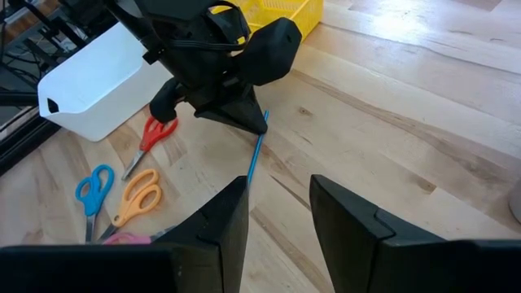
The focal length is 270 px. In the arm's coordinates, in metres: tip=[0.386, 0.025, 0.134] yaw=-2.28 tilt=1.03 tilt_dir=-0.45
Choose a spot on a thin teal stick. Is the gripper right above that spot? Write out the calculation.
Thin teal stick: pixel (266, 113)
Spot straight below the gripper: (341, 260)
Offset right in the picture ≈ -0.062 m
Offset up in the picture ≈ 0.178 m
Picture right, in the arm's axes = (cos(yaw), sin(yaw)) = (cos(-2.28), sin(-2.28)) = (-0.651, -0.759)
Picture up, in the arm's axes = (-sin(yaw), cos(yaw)) = (0.759, -0.651)
Move = offset right * picture right + offset up * picture up = -0.062 * (-0.651, -0.759) + 0.178 * (0.759, -0.651) = (0.175, -0.069) m
New position = tip + move = (0.386, 0.025) + (0.175, -0.069) = (0.561, -0.044) m
Distance to move = sqrt(0.175^2 + (-0.069)^2) = 0.188 m
Lined up (within 0.02 m)? 0.188 >= 0.02, so no
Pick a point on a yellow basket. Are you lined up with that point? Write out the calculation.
Yellow basket: pixel (263, 11)
Spot straight below the gripper: (341, 260)
Offset right in the picture ≈ -0.060 m
Offset up in the picture ≈ 0.402 m
Picture right, in the arm's axes = (cos(yaw), sin(yaw)) = (cos(-2.28), sin(-2.28)) = (-0.651, -0.759)
Picture up, in the arm's axes = (-sin(yaw), cos(yaw)) = (0.759, -0.651)
Move = offset right * picture right + offset up * picture up = -0.060 * (-0.651, -0.759) + 0.402 * (0.759, -0.651) = (0.344, -0.216) m
New position = tip + move = (0.386, 0.025) + (0.344, -0.216) = (0.730, -0.191) m
Distance to move = sqrt(0.344^2 + (-0.216)^2) = 0.406 m
Lined up (within 0.02 m)? 0.406 >= 0.02, so no
